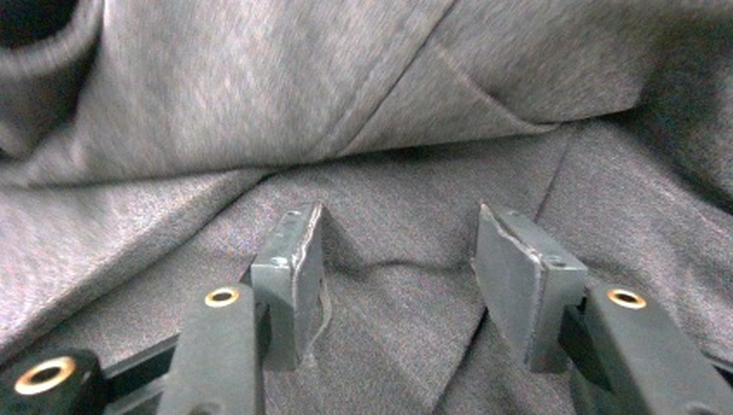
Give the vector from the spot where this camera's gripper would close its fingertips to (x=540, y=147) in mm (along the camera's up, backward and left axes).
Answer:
(25, -6, -46)

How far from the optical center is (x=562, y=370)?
0.072 m

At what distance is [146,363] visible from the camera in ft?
0.199

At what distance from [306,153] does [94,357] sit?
74 millimetres

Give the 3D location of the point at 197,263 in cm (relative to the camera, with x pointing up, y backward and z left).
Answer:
(-1.6, -10.4, 4.7)

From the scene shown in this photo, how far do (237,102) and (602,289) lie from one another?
99mm

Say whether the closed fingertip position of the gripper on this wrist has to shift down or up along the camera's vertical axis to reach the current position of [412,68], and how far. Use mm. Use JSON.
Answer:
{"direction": "up", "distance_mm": 44}

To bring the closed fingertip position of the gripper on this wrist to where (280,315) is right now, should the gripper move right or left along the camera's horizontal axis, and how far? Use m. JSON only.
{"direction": "left", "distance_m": 0.025}

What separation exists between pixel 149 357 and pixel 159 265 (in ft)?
0.162

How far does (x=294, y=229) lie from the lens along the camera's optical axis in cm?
8.3

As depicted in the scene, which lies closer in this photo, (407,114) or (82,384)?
(82,384)

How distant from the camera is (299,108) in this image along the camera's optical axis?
4.16 inches

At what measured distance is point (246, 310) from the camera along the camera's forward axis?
0.203 feet

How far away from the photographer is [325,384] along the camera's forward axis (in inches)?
3.57

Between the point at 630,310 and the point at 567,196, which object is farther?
the point at 567,196

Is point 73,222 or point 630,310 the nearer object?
point 630,310

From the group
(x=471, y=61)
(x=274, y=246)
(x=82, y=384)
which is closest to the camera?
(x=82, y=384)

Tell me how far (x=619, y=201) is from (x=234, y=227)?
11.0cm

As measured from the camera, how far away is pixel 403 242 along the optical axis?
0.104m

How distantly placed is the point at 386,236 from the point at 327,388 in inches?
1.62

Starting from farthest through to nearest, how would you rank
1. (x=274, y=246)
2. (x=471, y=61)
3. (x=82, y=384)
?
1. (x=471, y=61)
2. (x=274, y=246)
3. (x=82, y=384)

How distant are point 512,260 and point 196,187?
3.23 inches

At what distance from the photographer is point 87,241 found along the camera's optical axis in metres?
0.099

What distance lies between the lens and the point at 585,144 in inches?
4.69

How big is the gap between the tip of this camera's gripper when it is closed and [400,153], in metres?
0.026

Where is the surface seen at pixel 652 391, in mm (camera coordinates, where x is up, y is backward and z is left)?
(-23, -47, -36)

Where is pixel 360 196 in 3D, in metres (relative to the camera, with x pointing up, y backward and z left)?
(0.003, -0.111, 0.002)
